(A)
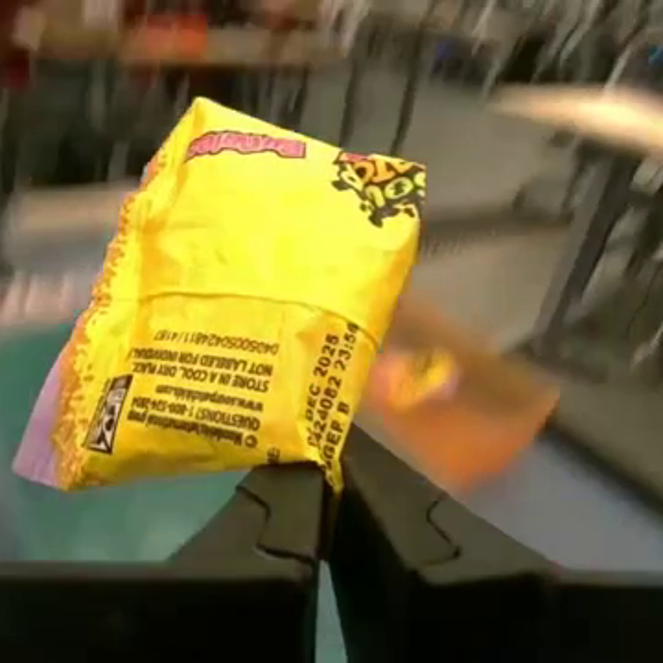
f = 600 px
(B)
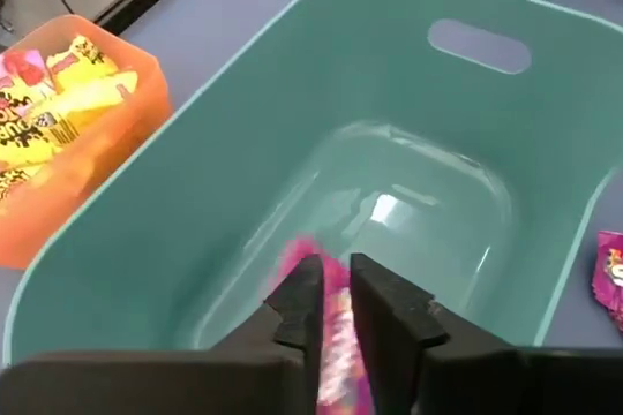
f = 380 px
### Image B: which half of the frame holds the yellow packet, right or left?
left

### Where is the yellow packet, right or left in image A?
left

